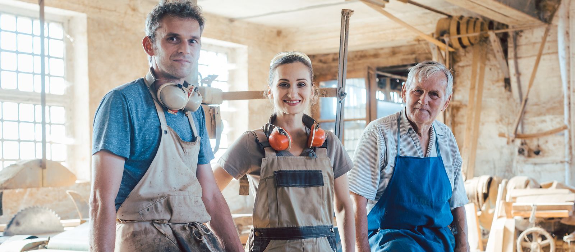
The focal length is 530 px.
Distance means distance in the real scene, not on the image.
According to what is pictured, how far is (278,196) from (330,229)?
0.28 metres

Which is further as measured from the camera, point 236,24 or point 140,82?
point 236,24

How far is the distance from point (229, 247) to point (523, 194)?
4.82 metres

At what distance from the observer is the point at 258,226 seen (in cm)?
230

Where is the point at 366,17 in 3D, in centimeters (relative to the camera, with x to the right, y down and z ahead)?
(125, -170, 841)

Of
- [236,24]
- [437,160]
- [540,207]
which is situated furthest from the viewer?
[236,24]

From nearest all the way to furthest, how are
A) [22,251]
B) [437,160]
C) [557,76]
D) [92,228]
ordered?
[92,228]
[437,160]
[22,251]
[557,76]

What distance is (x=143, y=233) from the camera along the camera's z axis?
1725 mm

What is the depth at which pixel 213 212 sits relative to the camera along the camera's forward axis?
82.2 inches

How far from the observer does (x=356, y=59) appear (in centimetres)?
926

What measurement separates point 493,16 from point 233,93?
4.60 metres

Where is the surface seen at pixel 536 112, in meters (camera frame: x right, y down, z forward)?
(3.40, -0.19, 7.29)

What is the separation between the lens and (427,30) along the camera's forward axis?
805cm

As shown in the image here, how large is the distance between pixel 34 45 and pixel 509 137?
6.31 m

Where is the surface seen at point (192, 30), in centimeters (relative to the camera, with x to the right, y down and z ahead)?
(-35, -35, 194)

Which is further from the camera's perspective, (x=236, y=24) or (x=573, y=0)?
(x=236, y=24)

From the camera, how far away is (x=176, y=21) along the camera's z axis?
6.29 ft

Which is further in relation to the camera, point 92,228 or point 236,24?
point 236,24

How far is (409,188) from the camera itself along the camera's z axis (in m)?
2.68

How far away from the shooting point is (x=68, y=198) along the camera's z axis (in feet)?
22.1

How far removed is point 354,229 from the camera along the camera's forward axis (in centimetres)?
253

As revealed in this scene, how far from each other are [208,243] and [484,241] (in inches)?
227

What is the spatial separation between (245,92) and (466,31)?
5.15 metres
